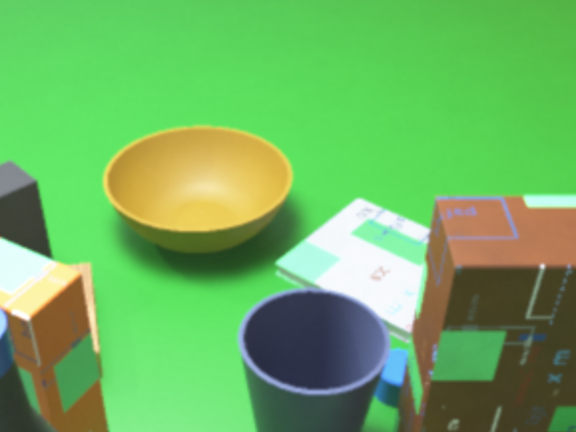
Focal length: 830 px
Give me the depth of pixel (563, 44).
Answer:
1.055 metres.
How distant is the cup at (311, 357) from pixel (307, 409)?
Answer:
0.085 metres.
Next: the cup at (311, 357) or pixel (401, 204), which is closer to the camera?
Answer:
The cup at (311, 357).
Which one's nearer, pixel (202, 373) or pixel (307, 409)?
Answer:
Pixel (307, 409).
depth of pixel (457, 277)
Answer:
0.385 metres.
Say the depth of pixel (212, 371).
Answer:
0.598 metres.
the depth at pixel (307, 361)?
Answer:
0.547 metres.
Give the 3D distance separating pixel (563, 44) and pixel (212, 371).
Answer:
0.675 metres.
